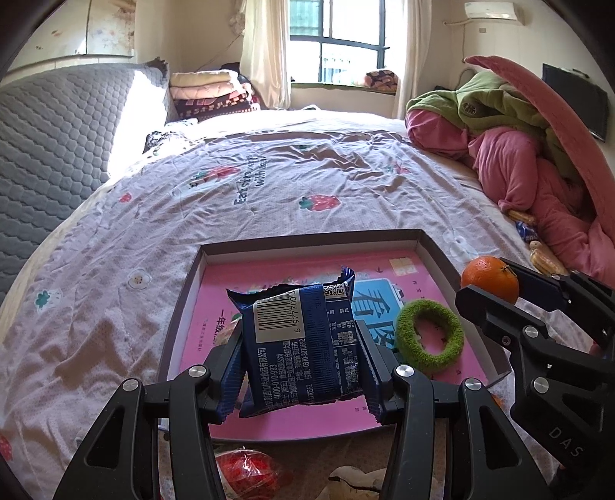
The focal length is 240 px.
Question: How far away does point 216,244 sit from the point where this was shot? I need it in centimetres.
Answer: 29.0

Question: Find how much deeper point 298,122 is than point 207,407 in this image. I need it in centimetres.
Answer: 96.7

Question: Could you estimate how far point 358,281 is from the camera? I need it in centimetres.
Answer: 27.1

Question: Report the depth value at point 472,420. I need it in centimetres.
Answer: 4.5

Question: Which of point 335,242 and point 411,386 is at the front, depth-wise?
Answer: point 411,386

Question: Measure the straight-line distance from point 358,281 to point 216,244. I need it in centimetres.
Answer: 18.1

